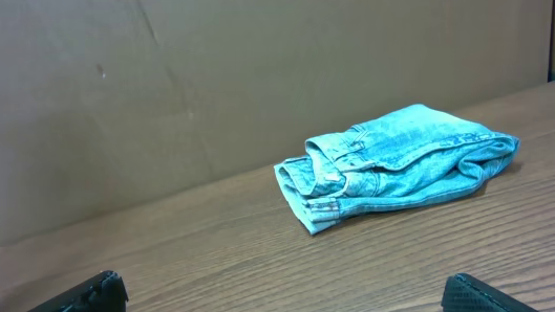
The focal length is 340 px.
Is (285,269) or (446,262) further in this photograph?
(285,269)

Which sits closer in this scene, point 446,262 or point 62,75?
point 446,262

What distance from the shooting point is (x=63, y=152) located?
60.0cm

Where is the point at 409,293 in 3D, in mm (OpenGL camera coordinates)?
(119, -124, -299)

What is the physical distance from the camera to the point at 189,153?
2.051ft

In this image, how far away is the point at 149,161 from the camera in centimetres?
62.4

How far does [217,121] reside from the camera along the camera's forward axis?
0.606 meters

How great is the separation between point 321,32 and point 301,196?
282mm

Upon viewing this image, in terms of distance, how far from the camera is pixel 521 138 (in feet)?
1.555

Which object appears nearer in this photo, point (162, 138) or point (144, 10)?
point (144, 10)

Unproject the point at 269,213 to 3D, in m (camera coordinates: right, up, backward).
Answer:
(-0.012, -0.083, -0.492)

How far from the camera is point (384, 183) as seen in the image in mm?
409

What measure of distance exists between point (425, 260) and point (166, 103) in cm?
46.2

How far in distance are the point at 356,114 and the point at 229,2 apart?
0.288 metres

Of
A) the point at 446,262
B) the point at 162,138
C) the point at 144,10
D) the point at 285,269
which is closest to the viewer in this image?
the point at 446,262

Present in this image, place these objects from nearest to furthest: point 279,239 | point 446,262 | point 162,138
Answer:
1. point 446,262
2. point 279,239
3. point 162,138

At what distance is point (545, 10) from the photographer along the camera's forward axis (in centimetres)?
58.3

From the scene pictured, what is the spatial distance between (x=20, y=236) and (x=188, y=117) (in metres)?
0.417

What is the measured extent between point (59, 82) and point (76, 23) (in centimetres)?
9.9

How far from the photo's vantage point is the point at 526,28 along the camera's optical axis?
0.592 metres

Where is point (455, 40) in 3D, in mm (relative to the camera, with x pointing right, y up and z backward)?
(310, 201, -589)

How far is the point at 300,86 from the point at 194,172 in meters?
0.252

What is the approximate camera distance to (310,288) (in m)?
0.340
